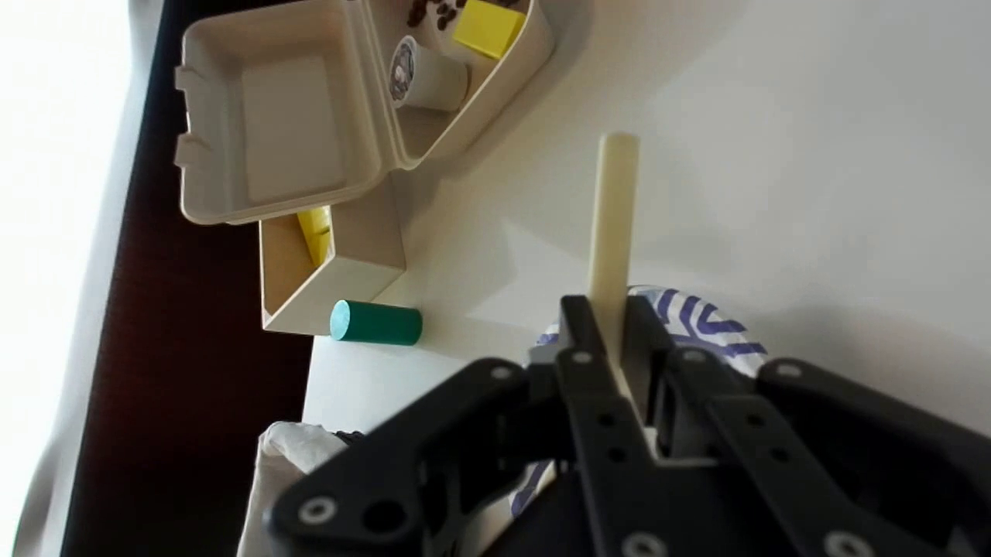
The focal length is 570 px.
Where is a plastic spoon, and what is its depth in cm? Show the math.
Location: (615, 208)
Edge pixels: (591, 263), (630, 264)
Apparent size = sqrt((630 - 591)^2 + (264 - 263)^2) = 39 px
Real size: about 1.1 cm
Distance from the camera = focal length * real size / apparent size = 570 * 1.1 / 39 = 16.1 cm
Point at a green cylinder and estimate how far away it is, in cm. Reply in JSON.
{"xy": [378, 323], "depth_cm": 40.2}
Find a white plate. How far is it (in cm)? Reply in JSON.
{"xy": [708, 322], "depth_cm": 22.8}
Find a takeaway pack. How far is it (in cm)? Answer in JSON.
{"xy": [341, 100], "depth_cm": 48.8}
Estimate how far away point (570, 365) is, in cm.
12.5
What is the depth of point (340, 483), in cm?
8.9
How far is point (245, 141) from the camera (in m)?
0.464
